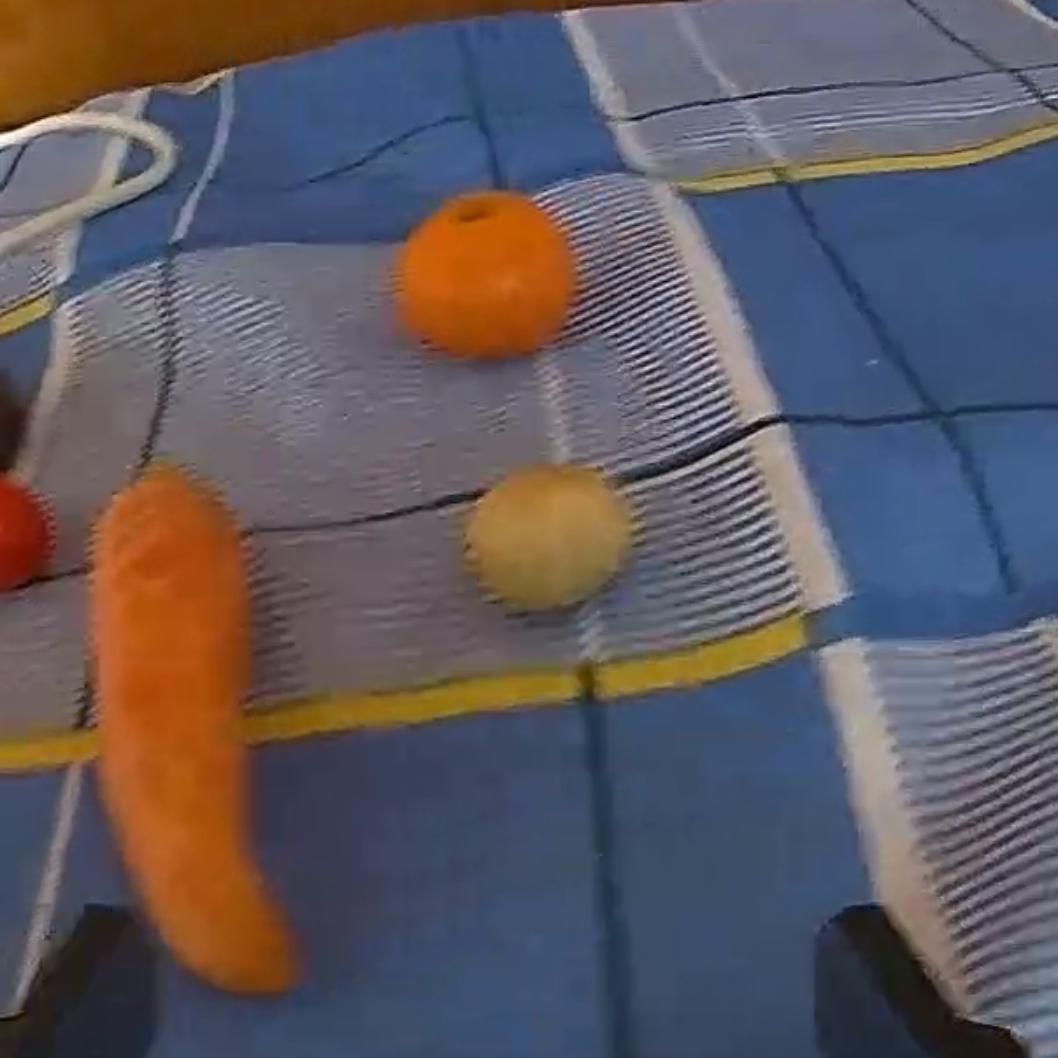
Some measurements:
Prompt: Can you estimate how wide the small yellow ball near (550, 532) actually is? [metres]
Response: Roughly 0.028 metres.

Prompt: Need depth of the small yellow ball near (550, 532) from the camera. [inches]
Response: Around 7.0 inches.

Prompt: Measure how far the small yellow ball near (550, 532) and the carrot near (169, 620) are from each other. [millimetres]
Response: Roughly 65 millimetres in a straight line.

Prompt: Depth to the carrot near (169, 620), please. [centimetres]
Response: It's about 17.5 centimetres away.

